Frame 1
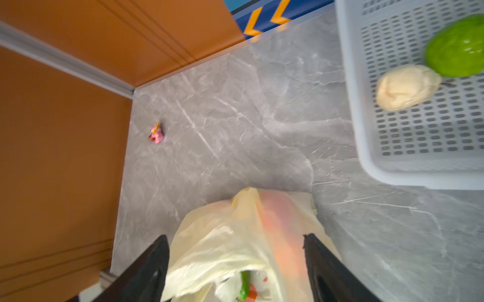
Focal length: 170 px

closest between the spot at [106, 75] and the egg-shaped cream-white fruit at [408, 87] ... egg-shaped cream-white fruit at [408, 87]
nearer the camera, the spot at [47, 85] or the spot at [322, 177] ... spot at [322, 177]
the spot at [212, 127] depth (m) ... 0.514
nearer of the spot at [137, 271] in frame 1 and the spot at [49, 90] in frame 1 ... spot at [137, 271] in frame 1
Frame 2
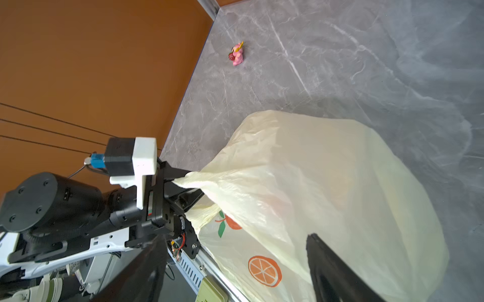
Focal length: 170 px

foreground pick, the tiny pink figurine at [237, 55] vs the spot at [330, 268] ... spot at [330, 268]
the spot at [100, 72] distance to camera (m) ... 0.531
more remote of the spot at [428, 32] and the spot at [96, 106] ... spot at [96, 106]
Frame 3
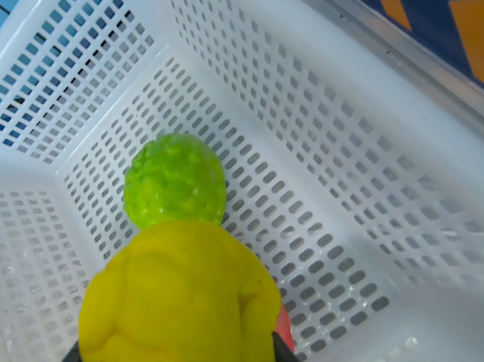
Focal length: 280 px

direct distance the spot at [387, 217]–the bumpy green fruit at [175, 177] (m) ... 0.118
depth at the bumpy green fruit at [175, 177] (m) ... 0.166
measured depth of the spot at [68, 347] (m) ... 0.181
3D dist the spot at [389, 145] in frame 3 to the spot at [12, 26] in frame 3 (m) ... 0.255
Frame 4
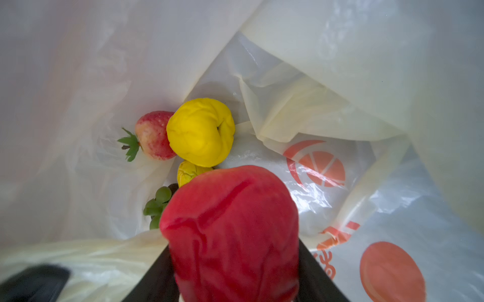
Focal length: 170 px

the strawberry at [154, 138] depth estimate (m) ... 0.198
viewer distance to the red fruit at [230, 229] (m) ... 0.067
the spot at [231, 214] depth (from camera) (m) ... 0.070
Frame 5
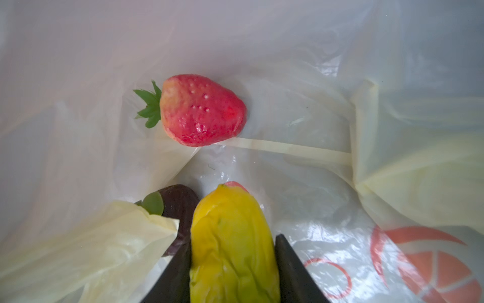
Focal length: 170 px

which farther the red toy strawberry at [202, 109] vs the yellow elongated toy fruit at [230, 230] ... red toy strawberry
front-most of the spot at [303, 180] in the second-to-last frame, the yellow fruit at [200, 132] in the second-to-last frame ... yellow fruit at [200, 132] in the second-to-last frame
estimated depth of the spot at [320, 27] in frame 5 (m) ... 0.130
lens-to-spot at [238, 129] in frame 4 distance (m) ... 0.205
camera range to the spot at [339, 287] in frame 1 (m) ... 0.063
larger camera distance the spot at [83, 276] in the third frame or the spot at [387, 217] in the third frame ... spot at [83, 276] in the third frame
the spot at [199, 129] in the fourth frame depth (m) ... 0.154
